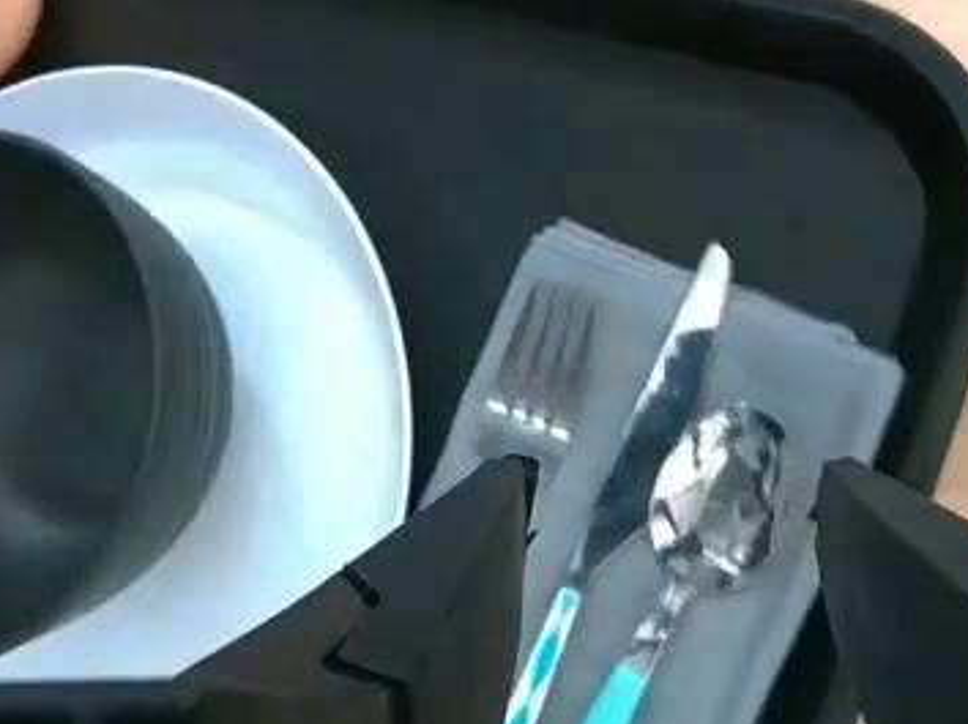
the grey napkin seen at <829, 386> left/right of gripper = right
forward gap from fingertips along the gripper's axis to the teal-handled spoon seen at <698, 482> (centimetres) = 13.1
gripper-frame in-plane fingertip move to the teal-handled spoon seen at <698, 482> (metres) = right 0.015, then down 0.067
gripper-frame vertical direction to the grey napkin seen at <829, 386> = down
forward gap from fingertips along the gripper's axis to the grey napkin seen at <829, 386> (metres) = 0.135
